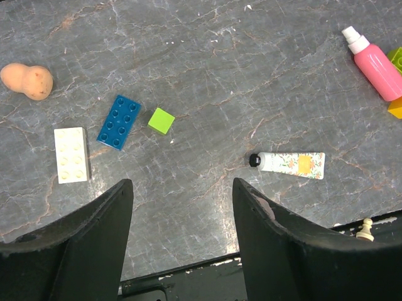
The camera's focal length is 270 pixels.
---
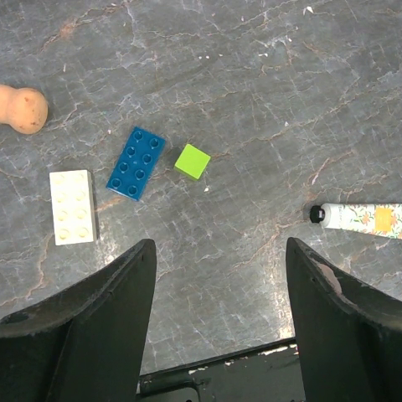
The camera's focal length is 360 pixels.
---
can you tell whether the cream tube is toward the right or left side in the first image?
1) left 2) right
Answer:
2
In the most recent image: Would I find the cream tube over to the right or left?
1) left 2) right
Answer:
2
